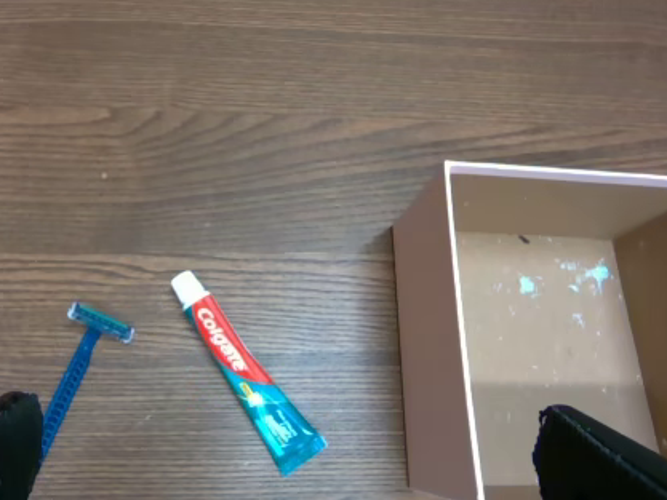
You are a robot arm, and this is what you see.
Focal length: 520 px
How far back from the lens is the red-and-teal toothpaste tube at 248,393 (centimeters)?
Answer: 32.6 centimeters
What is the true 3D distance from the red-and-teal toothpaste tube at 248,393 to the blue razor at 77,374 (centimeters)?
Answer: 11.0 centimeters
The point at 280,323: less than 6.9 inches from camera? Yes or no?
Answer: no
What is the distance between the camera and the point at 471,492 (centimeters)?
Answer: 25.7 centimeters
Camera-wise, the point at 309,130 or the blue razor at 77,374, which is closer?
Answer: the blue razor at 77,374
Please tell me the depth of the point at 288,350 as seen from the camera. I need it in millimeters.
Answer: 355 millimeters
